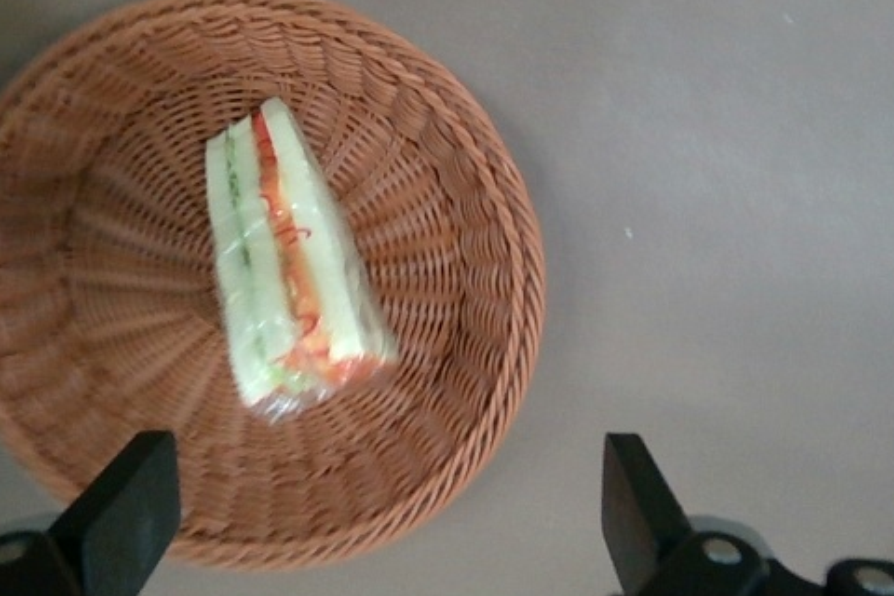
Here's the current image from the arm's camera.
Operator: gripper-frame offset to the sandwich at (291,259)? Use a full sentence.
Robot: Getting the fingertips onto the sandwich at (291,259) requires moving 5.3 cm left, 0.9 cm up and 14.1 cm forward.
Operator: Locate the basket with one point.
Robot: (36,127)
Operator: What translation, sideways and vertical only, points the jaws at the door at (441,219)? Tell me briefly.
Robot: I don't see a door.
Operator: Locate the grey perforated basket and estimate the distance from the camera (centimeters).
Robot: I don't see a grey perforated basket.
